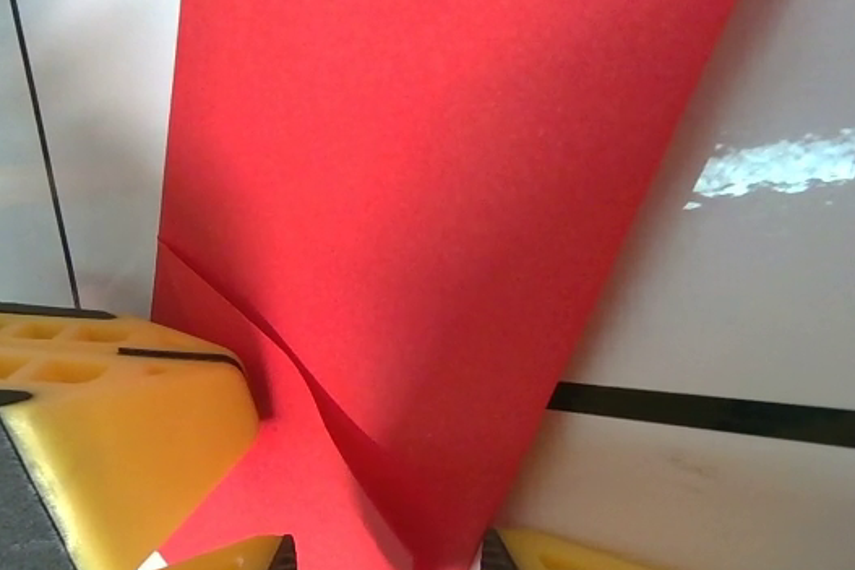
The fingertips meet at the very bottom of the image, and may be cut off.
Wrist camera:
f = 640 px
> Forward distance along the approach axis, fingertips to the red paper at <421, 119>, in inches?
0.8 inches
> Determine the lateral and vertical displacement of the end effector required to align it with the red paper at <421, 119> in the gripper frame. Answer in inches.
right 0.2 inches / up 2.3 inches
